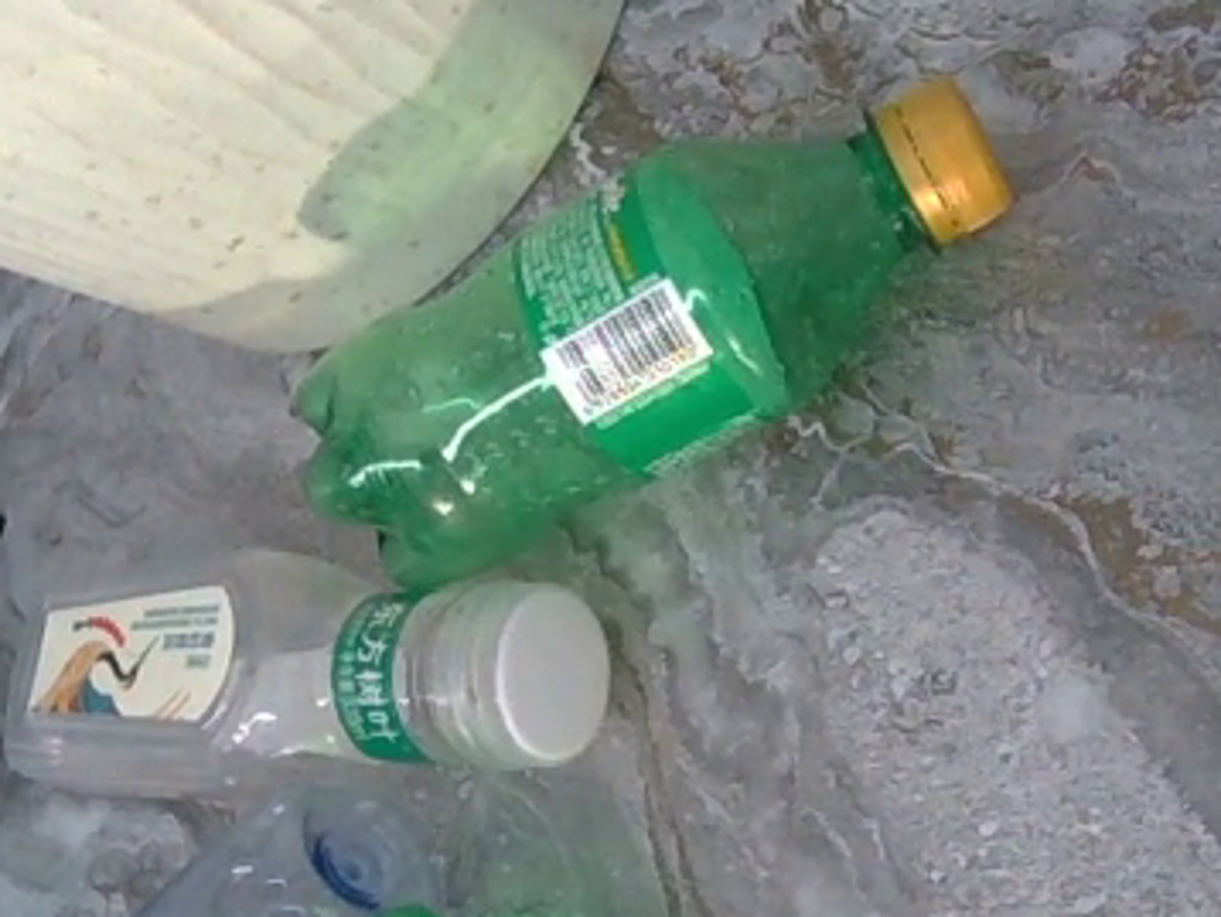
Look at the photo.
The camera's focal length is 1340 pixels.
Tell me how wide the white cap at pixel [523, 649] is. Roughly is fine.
4cm
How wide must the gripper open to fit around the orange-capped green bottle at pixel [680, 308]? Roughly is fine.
6cm
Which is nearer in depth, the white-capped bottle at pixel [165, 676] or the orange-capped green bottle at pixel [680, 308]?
the orange-capped green bottle
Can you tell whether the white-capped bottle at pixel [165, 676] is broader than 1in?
yes
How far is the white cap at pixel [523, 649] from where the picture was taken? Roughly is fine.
28cm
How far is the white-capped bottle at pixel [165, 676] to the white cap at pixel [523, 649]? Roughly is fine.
9cm
